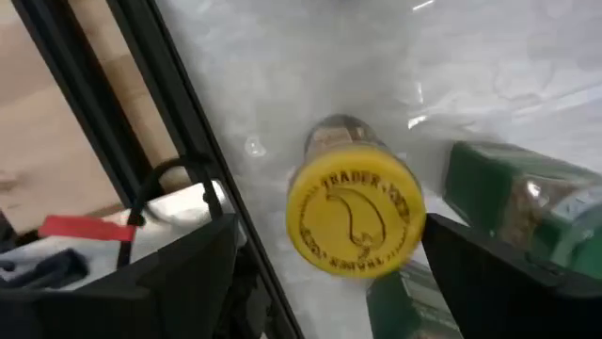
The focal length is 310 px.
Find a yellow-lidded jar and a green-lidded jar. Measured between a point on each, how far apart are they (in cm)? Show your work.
Yellow-lidded jar: at (355, 209), depth ≈ 10.2 cm
Green-lidded jar: at (527, 203), depth ≈ 12.2 cm
Offset across the image ≈ 7.3 cm
Depth offset = 12.2 - 10.2 = 2.0 cm
Total distance = √(offset across the image² + depth offset²) = √(7.3² + 2.0²) = 7.6 cm
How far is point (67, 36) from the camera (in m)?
0.185
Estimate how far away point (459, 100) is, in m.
0.193
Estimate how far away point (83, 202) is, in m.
0.226
